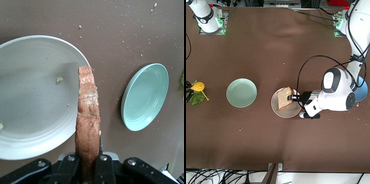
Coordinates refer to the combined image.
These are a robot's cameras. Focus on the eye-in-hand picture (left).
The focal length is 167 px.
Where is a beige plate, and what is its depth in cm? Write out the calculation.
Position in the image: (18, 97)
Edges: (7, 159), (34, 35)
Apparent size = √((34 - 7)² + (159 - 35)²) = 127 px
Real size ≈ 18.7 cm
Depth = focal length · real size / apparent size = 167 · 18.7 / 127 = 24.6 cm
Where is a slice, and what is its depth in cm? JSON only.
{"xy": [88, 115], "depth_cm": 12.9}
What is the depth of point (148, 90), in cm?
49.7
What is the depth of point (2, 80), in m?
0.225
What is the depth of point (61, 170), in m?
0.099
